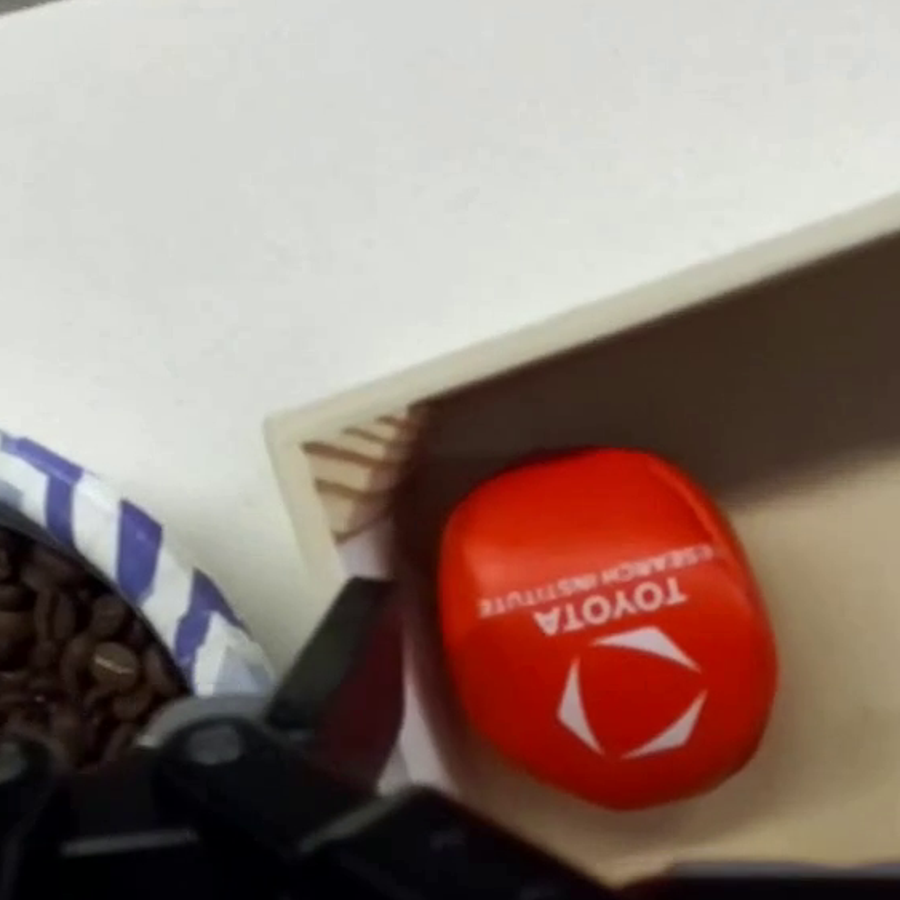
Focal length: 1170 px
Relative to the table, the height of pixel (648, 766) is 4.7 cm.
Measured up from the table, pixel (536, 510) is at 4.4 cm.
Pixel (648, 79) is 0.0 cm above the table.
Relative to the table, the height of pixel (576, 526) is 4.7 cm.
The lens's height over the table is 21.3 cm.
